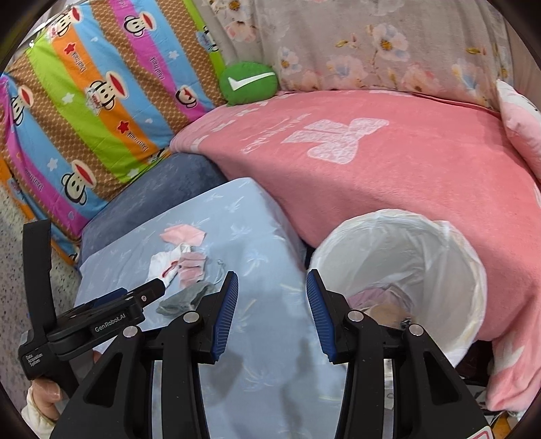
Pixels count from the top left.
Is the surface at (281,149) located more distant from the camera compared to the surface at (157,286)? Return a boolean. true
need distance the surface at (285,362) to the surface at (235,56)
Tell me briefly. Best guess: 1470 millimeters.
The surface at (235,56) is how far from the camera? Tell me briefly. About 972 millimeters from the camera.
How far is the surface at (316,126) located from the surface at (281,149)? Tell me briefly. Roughly 152 millimeters.
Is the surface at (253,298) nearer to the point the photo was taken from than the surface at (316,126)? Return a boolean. true
